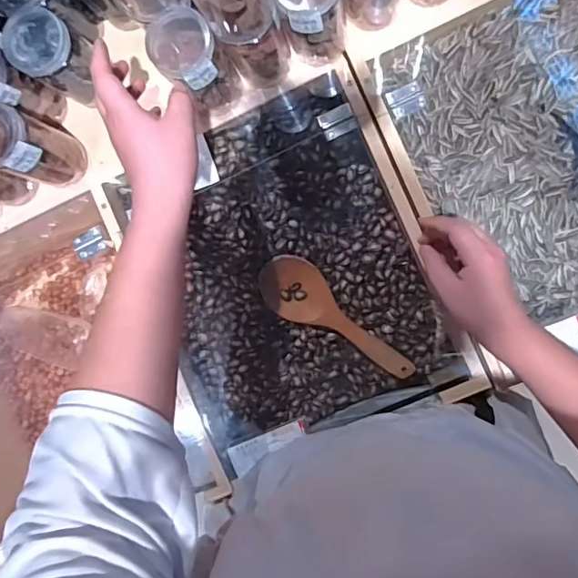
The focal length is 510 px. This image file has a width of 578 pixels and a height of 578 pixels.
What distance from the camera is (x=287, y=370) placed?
664 mm

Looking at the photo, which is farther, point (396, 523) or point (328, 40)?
point (328, 40)

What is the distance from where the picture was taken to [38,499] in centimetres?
33.5

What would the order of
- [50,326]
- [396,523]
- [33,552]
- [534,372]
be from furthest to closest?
[50,326] > [534,372] > [396,523] > [33,552]

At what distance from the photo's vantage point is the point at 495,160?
586 mm

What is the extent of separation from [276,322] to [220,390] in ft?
0.36

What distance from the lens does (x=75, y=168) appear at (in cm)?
61.8

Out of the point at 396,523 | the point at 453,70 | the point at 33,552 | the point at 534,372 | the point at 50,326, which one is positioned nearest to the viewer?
the point at 33,552

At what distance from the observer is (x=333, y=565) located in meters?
0.33

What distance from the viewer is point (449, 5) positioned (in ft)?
1.82

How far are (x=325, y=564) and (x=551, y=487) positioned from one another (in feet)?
0.55

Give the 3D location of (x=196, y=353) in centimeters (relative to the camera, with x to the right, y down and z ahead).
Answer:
(-11.6, 8.0, 65.3)

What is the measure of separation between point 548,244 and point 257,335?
1.204 ft

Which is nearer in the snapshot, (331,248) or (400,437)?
(400,437)

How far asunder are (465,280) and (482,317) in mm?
38

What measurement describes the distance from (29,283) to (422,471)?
2.195ft

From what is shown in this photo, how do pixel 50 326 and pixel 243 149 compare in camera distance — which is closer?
pixel 243 149

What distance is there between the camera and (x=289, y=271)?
25.25 inches

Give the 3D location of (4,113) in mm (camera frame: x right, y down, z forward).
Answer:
(-283, -176, 515)

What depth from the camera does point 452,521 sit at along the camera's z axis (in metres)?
0.34

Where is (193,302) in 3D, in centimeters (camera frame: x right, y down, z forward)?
(-12.0, 1.6, 65.3)

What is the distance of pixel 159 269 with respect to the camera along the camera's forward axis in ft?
1.34

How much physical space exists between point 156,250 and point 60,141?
0.28 m
